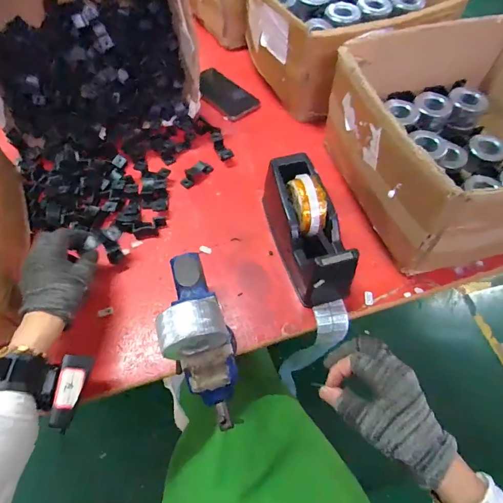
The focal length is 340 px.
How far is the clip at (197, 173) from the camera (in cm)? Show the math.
Edge pixels: (181, 185), (209, 164)
True size: about 6.0 cm
Size in the image = sqrt((209 - 181)^2 + (185 - 164)^2) = 35 px
Depth = focal length * true size / size in the image = 340 * 6.0 / 35 = 58.3 cm
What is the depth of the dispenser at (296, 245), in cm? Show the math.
Edge pixels: (276, 157), (339, 300)
True size: about 21.8 cm
Size in the image = sqrt((339 - 276)^2 + (300 - 157)^2) = 156 px
Depth = focal length * true size / size in the image = 340 * 21.8 / 156 = 47.5 cm
